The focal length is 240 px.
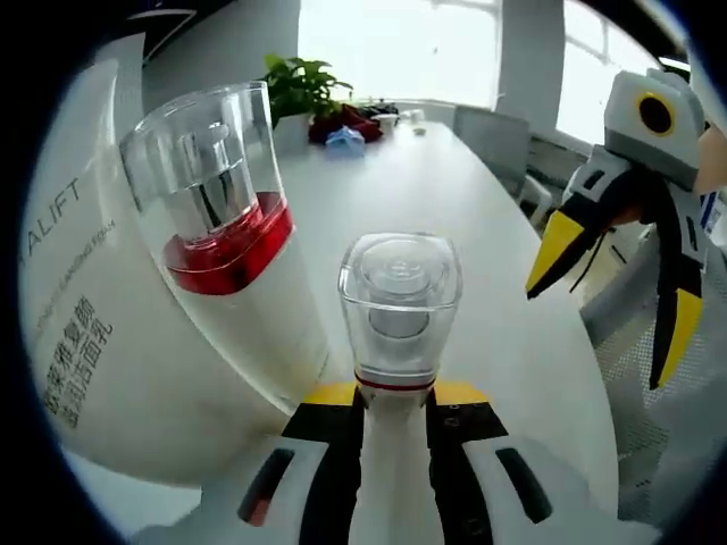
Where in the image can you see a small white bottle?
(400, 298)

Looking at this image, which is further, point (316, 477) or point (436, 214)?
point (436, 214)

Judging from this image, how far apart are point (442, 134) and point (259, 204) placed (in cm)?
110.9

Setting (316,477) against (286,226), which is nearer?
(316,477)

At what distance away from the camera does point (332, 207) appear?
1.121 feet

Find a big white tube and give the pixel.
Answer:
(85, 341)

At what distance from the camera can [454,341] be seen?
178mm

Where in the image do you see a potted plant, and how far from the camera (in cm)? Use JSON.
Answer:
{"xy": [298, 82], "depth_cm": 52.9}

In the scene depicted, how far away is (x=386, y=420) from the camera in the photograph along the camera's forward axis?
13.3 cm

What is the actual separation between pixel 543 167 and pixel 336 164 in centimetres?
215.5

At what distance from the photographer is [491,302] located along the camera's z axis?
20.7 centimetres

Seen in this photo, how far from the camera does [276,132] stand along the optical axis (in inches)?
22.95

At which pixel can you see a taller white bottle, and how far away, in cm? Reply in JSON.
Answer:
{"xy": [222, 233], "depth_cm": 4.9}

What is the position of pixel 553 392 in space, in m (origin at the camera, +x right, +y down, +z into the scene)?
(0.129, 0.087, 0.138)

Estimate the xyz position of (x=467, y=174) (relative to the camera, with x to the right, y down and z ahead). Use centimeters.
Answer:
(17.9, -23.5, 47.9)

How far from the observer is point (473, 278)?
0.755 feet

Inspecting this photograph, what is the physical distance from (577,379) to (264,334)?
222mm

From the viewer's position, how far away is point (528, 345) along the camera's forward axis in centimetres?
17.1

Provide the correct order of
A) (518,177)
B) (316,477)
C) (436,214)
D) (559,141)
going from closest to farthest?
(316,477) → (436,214) → (518,177) → (559,141)

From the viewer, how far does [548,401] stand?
13.3 centimetres

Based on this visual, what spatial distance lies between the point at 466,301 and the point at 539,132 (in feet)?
7.42
